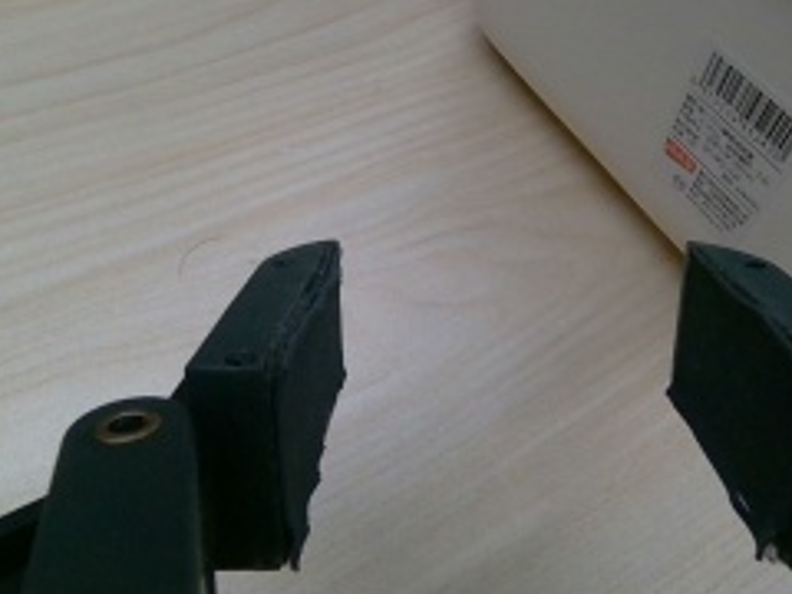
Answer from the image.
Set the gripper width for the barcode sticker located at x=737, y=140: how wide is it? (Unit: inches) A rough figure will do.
1 in
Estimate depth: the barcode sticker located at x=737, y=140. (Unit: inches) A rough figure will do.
6 in
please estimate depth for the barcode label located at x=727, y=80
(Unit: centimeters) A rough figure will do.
14 cm
